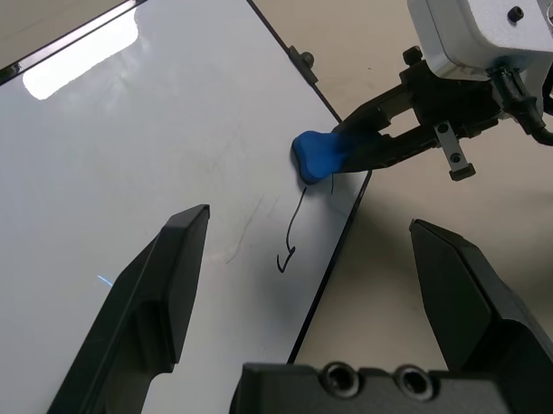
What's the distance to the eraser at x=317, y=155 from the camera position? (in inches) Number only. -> 11.1
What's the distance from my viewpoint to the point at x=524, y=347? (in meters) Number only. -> 0.075
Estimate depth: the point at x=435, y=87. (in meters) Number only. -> 0.229
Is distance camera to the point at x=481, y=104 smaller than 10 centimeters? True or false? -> false
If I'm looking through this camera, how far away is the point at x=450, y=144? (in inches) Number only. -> 8.4
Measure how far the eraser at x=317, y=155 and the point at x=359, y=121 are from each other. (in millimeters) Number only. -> 42
